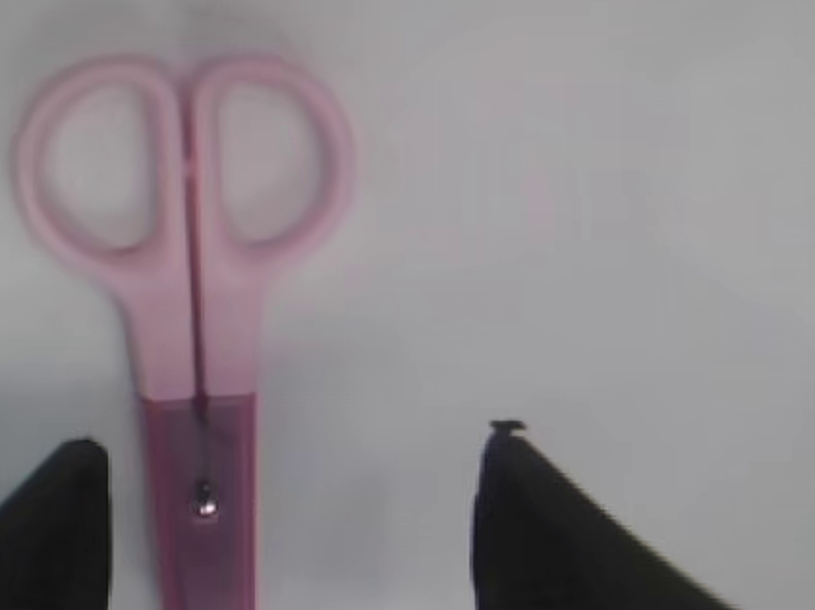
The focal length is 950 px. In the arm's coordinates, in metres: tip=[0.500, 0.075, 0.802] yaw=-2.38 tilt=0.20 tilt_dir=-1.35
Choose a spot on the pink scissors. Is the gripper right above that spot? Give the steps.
Pink scissors: at (192, 282)
Where the gripper would land: (268, 404)
Error right in the image ≈ -0.012 m
Error up in the image ≈ 0.021 m
Image right, in the arm's axes = (cos(yaw), sin(yaw)) = (cos(-2.38), sin(-2.38)) = (-0.724, -0.690)
Image up, in the arm's axes = (-sin(yaw), cos(yaw)) = (0.690, -0.724)
Move = error right * image right + error up * image up = -0.012 * (-0.724, -0.690) + 0.021 * (0.690, -0.724) = (0.023, -0.007) m
Goal = tip + move = (0.500, 0.075) + (0.023, -0.007) = (0.523, 0.068) m
Distance to move = sqrt(0.023^2 + (-0.007)^2) = 0.024 m
Lined up (within 0.02 m)? 0.024 >= 0.02, so no
